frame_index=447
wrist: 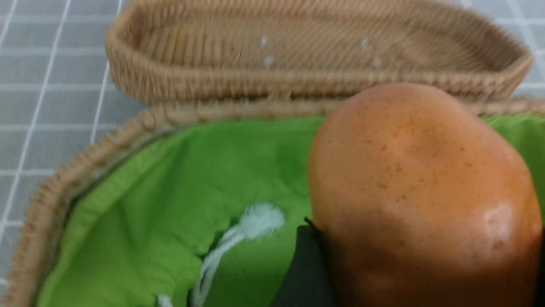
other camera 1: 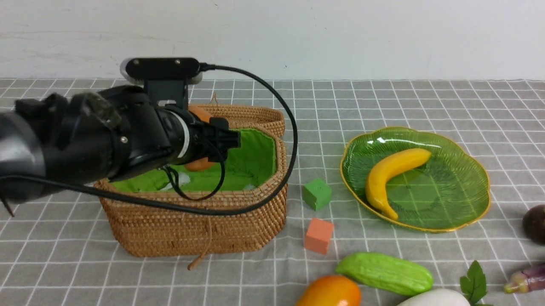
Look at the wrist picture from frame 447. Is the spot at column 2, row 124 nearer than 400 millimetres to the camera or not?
yes
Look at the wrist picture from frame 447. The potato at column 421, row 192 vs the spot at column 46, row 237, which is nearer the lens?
the potato at column 421, row 192
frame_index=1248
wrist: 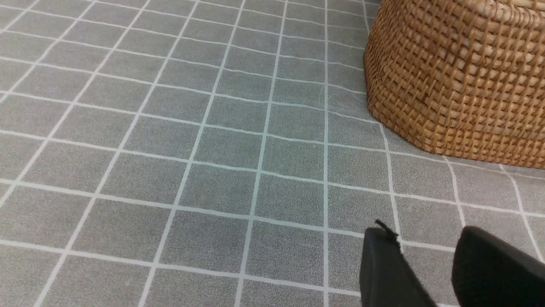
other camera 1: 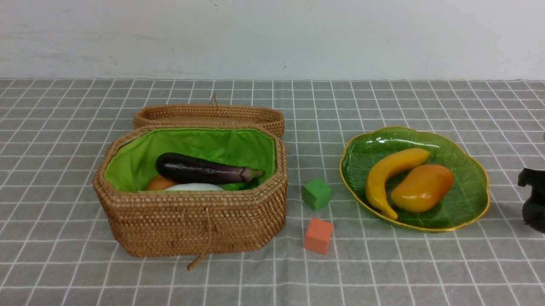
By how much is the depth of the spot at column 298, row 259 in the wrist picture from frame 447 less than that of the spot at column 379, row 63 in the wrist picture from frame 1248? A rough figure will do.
228 millimetres
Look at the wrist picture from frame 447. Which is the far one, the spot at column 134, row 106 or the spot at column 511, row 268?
the spot at column 134, row 106
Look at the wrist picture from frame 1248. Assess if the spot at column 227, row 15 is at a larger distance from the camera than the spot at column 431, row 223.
yes
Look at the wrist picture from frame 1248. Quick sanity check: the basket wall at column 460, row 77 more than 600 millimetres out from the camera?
no
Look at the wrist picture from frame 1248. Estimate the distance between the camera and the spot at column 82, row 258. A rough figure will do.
roughly 199 millimetres
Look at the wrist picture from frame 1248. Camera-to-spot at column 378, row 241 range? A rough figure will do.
roughly 103 millimetres
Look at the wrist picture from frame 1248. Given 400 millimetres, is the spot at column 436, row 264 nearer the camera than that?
yes
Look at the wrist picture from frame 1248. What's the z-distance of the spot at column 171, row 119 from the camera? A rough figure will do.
roughly 278 millimetres
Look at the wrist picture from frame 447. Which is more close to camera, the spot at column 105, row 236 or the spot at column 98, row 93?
the spot at column 105, row 236
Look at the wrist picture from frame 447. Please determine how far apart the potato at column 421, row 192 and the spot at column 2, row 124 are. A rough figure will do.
roughly 335 millimetres
